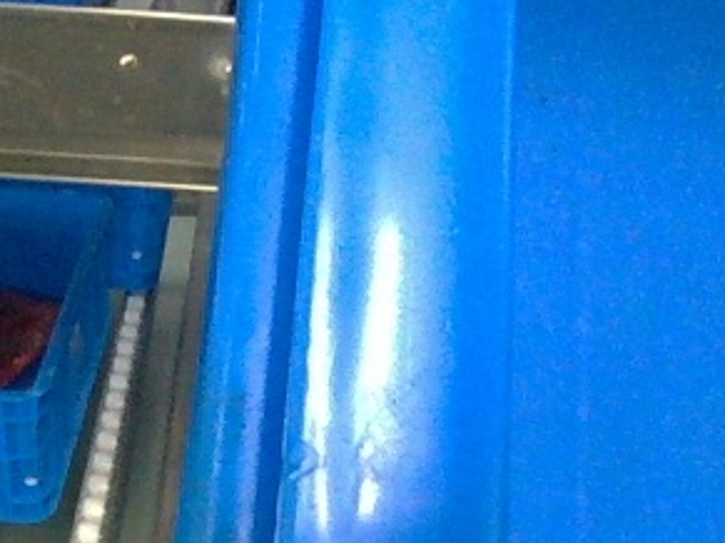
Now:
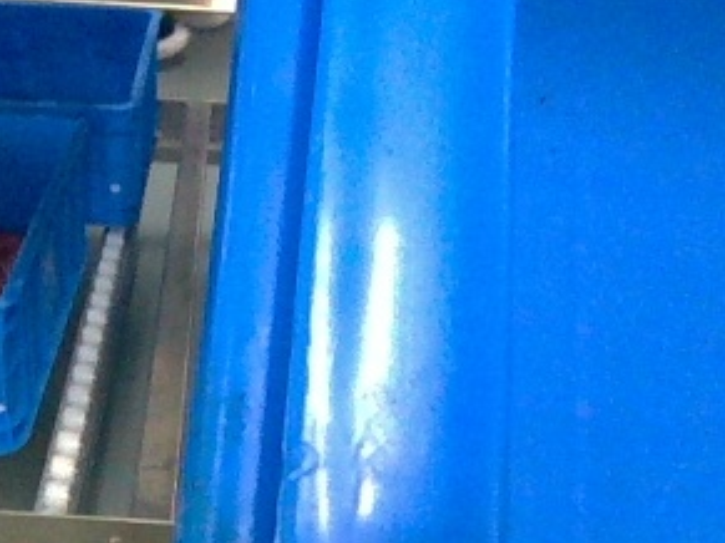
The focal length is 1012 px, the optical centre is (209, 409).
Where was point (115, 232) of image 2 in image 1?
[136, 295]
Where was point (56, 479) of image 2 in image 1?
out of view
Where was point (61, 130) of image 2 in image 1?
[87, 208]
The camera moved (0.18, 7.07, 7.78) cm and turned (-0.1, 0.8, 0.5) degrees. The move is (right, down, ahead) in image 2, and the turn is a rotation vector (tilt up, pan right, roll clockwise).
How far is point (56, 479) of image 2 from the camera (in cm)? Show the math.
In image 1: out of view, so can't triangulate
Depth ≈ 90.7 cm
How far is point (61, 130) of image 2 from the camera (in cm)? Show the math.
In image 1: (87, 208)
Lens distortion: small
Corrected for the turn = (87, 208) rotated by (0.1, -0.8, -0.5) degrees = (71, 207)
Parallax in y = 207 − 130 = 77 px
Pixels from centre = 207 − 409 = -202 px
Depth = (focal length × move down − pixels from centre × move ahead) ÷ parallax = (1012 × 7.07 − (-202) × 7.78) ÷ 77 = (7154.84 − (-1571.56)) ÷ 77 = 8726.4 ÷ 77 = 113.3 cm
